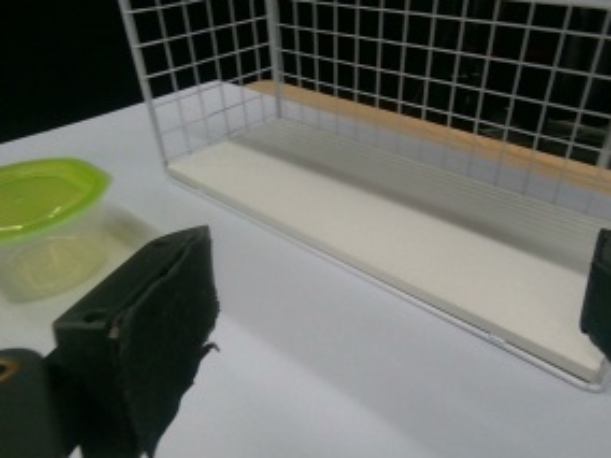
point column 218, row 104 camera range - 24.8 in
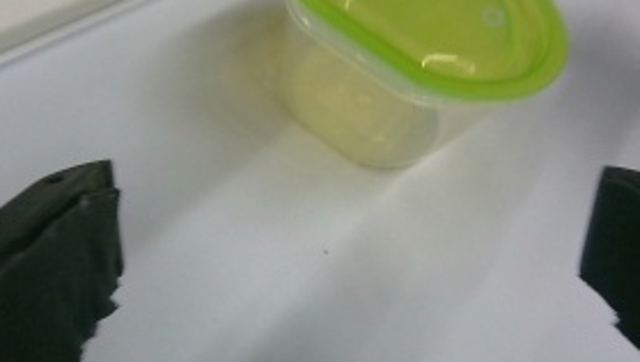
point column 219, row 35 camera range - 8.5 in
